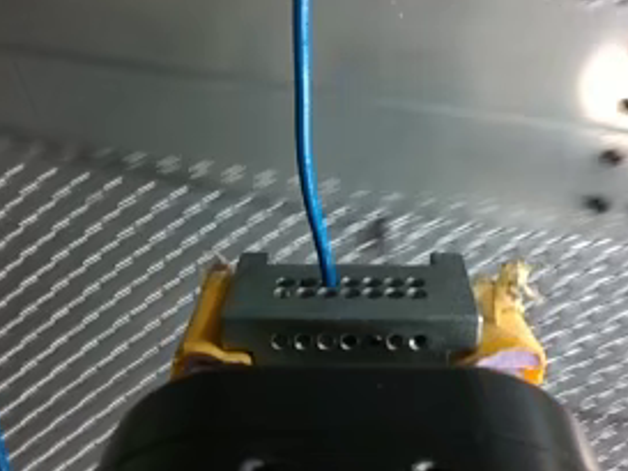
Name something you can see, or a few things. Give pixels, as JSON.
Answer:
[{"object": "black connector", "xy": [346, 302]}, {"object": "blue cable", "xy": [307, 118]}]

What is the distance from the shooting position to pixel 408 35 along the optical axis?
396 millimetres

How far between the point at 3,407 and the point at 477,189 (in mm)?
353

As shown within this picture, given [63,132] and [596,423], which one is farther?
[596,423]

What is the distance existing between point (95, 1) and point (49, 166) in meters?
0.103

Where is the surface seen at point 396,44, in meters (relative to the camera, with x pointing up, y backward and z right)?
(0.110, -0.398, 0.048)

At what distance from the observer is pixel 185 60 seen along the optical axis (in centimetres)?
40.7

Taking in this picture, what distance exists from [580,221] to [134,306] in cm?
29.2

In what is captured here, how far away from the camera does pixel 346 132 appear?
0.415 m

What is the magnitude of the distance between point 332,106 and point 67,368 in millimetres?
251

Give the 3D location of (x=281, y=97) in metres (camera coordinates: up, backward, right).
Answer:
(0.082, -0.411, -0.019)

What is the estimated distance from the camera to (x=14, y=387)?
0.480 metres

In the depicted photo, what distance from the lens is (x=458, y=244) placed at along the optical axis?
43.4cm

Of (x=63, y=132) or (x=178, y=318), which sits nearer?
(x=63, y=132)

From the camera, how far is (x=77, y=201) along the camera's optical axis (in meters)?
0.437

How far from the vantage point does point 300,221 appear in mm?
434

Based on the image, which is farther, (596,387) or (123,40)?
(596,387)

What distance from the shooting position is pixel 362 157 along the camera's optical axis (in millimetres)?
420
